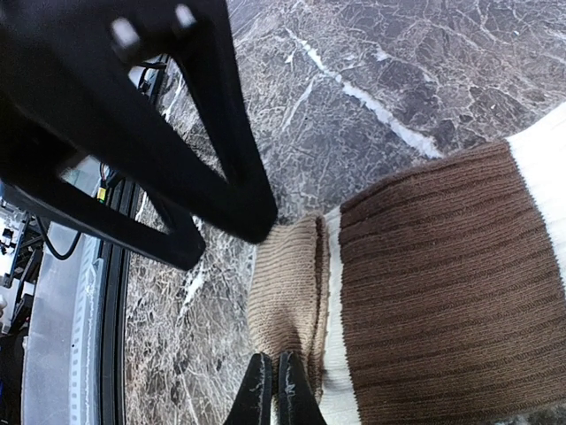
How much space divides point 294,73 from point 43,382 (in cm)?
47.1

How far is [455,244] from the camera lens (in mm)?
76

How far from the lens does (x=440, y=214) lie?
0.269 ft

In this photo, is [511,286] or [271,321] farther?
[271,321]

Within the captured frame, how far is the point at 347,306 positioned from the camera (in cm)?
9.1

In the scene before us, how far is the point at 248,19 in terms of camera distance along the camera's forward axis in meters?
0.270

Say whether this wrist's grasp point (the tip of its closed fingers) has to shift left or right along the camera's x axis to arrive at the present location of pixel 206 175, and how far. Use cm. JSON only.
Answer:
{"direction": "left", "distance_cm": 1.7}

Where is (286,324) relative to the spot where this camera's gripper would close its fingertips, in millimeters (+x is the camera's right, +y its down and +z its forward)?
(4, -15, 2)

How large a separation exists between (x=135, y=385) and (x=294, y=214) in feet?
0.474

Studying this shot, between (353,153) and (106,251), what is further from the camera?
(106,251)

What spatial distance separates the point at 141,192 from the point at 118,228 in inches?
6.93

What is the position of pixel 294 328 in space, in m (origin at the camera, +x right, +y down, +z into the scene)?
(0.006, 0.038, 0.095)

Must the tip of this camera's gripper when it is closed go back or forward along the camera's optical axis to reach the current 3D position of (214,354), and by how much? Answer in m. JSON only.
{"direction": "forward", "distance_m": 0.031}

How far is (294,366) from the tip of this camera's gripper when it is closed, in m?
0.015

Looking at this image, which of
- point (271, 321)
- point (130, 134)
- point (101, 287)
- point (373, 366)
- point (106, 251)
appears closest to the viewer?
point (130, 134)

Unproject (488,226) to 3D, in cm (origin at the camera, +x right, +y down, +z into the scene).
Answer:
(6.1, 0.4, 7.2)

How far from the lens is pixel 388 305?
0.082 metres

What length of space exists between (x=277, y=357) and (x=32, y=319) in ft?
2.074

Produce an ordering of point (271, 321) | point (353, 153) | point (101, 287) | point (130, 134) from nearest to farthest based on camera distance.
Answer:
1. point (130, 134)
2. point (271, 321)
3. point (353, 153)
4. point (101, 287)

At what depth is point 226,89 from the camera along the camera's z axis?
82 mm

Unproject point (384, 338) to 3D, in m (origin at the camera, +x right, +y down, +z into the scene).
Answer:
(0.032, 0.037, 0.079)

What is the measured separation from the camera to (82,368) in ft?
0.671

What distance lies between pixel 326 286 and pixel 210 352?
67 millimetres

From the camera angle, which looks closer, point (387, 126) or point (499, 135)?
point (499, 135)

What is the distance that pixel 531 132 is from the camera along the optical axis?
0.072 meters

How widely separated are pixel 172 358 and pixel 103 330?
11.3cm

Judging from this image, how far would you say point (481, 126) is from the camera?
3.39 inches
